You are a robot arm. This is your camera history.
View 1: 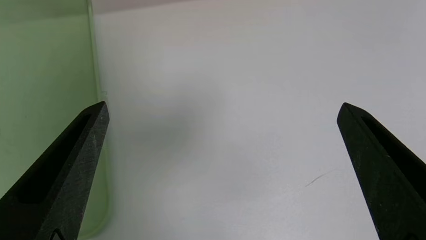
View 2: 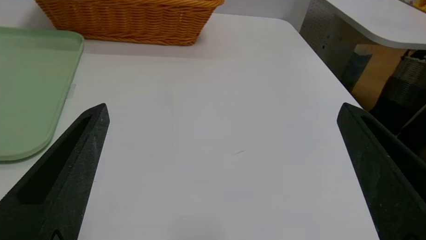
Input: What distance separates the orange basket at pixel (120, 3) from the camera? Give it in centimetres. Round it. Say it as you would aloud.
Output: Forty-two centimetres
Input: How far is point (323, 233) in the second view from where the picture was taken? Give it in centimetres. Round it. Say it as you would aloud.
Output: Twenty-seven centimetres
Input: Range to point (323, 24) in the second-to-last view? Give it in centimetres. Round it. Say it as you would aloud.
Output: Thirty-three centimetres
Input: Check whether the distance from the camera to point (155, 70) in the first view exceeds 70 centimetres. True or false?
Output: False
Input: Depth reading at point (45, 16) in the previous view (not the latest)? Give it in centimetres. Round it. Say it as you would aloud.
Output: Thirty-one centimetres
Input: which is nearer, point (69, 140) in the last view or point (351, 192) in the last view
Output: Point (69, 140) in the last view
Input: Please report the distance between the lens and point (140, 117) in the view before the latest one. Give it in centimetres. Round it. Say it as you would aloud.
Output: Thirty centimetres
